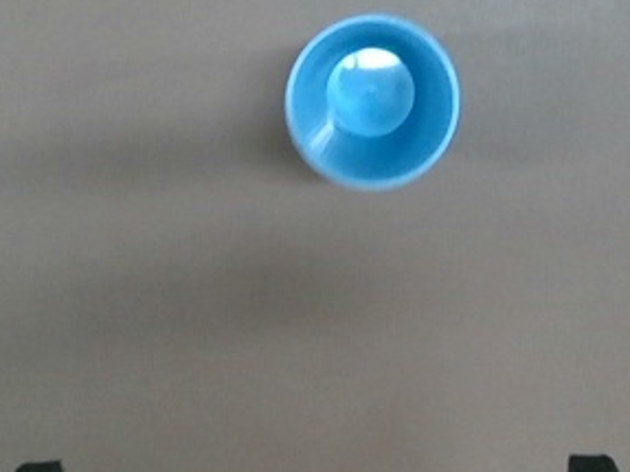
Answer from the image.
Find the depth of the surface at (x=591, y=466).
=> Around 14.4cm.
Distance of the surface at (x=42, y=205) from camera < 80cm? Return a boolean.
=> True
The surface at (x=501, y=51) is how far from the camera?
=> Around 50.0cm.
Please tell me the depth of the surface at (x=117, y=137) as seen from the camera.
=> Around 52.6cm.
